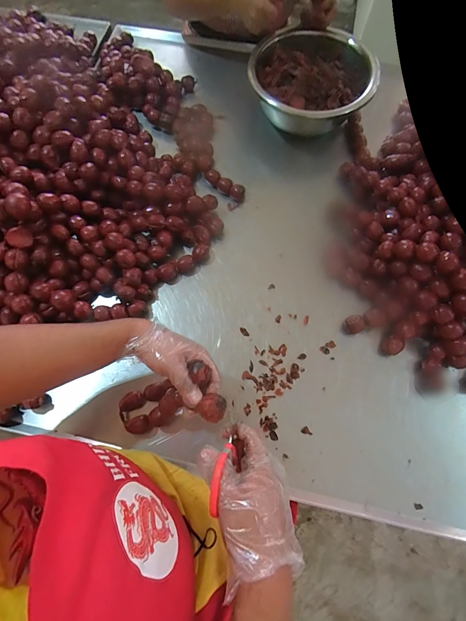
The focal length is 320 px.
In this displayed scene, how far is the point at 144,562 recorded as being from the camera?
278 millimetres

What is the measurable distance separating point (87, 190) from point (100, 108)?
0.667ft

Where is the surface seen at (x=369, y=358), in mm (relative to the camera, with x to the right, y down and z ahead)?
(267, 95, 617)

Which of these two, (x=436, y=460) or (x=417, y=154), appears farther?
(x=417, y=154)

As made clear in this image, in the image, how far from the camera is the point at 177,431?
0.568 meters

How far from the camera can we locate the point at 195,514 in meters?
0.454

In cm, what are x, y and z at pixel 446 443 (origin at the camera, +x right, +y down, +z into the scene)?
(38.7, 24.1, 57.1)

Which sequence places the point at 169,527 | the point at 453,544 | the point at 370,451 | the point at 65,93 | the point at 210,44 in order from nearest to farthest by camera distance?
the point at 169,527 < the point at 370,451 < the point at 65,93 < the point at 210,44 < the point at 453,544

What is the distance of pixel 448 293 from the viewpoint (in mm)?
556

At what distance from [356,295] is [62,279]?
0.578 m

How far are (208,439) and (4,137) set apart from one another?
67.4cm

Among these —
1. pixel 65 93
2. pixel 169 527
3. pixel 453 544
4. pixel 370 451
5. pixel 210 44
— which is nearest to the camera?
pixel 169 527

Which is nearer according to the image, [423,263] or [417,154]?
[423,263]

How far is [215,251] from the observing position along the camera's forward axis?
69.2 centimetres

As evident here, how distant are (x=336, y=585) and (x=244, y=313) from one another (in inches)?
45.88

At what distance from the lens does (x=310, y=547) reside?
118.3cm

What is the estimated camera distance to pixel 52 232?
0.588 meters

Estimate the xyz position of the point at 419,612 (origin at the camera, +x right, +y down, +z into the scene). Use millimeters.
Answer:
(660, 1069, 1116)

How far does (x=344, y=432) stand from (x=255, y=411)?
0.164 metres

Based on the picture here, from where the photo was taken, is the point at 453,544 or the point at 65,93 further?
the point at 453,544

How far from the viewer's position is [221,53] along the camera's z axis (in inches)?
34.64

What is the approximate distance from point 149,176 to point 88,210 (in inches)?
5.59

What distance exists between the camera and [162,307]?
63.8cm
